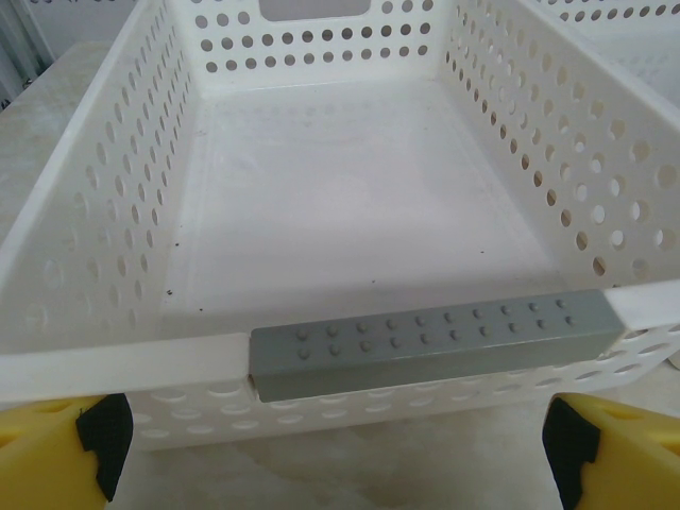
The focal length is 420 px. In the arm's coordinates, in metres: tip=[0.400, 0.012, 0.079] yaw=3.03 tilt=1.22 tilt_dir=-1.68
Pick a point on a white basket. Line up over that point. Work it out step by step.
White basket: at (459, 156)
Going straight down, the gripper lands at: (336, 411)
Error right in the picture ≈ 0.077 m
Error up in the picture ≈ 0.187 m
Picture right, in the arm's axes = (cos(yaw), sin(yaw)) = (cos(3.03), sin(3.03)) = (-0.994, 0.111)
Picture up, in the arm's axes = (-sin(yaw), cos(yaw)) = (-0.111, -0.994)
Move = error right × picture right + error up × picture up = 0.077 × (-0.994, 0.111) + 0.187 × (-0.111, -0.994) = (-0.097, -0.177) m
Target = tip + move = (0.400, 0.012) + (-0.097, -0.177) = (0.303, -0.165) m
Distance to move = √((-0.097)² + (-0.177)²) = 0.202 m
Lined up to begin with (within 0.02 m)? 0.202 ≥ 0.02, so no
